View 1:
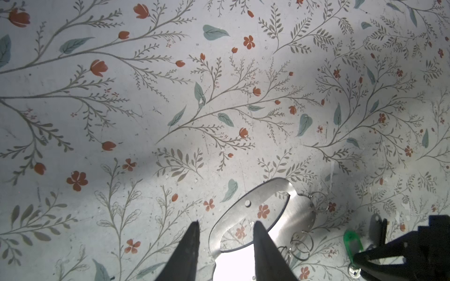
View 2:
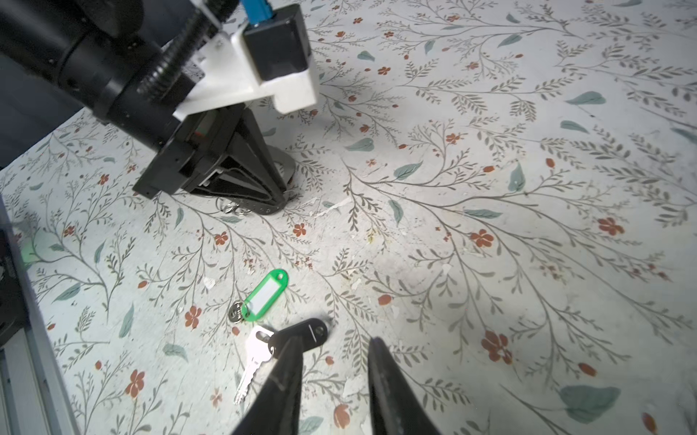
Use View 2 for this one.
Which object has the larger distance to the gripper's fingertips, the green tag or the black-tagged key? green tag
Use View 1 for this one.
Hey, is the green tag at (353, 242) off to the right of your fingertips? Yes
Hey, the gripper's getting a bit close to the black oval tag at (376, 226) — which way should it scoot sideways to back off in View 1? left
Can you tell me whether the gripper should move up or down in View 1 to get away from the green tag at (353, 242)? up
